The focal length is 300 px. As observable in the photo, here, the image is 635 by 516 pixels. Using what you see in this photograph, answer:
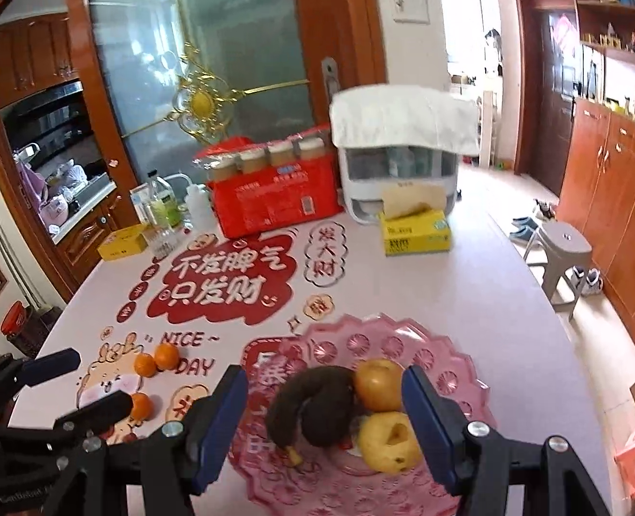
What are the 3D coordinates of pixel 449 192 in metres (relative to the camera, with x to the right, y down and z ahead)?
(0.276, -0.145, 0.570)

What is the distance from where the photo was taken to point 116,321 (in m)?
0.538

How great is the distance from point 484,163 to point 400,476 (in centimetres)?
331.8

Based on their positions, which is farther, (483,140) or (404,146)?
(483,140)

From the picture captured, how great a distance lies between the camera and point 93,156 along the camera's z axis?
1.899m

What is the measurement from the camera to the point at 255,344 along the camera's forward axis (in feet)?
1.448

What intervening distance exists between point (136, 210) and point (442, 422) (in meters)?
1.013

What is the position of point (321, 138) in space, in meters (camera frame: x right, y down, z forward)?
(0.007, -0.274, 0.636)

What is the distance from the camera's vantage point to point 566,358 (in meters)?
0.313

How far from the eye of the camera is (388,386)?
0.283 meters

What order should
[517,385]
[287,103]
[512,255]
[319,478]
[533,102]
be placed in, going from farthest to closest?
1. [533,102]
2. [287,103]
3. [512,255]
4. [517,385]
5. [319,478]

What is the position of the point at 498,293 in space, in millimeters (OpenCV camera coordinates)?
(316, 53, 444)

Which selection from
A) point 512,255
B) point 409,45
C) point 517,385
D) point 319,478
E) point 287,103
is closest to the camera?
point 319,478

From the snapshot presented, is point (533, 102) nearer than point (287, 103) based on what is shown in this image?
No

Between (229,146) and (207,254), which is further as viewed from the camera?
(207,254)

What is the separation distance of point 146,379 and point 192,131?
0.662 metres

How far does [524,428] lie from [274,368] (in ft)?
1.087

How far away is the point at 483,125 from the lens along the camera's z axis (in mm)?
2525

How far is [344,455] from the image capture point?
0.929 feet

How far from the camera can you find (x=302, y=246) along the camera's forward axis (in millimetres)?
633

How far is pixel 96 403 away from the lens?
11.3 cm

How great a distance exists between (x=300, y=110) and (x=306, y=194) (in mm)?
250

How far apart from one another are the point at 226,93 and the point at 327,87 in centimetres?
26.5
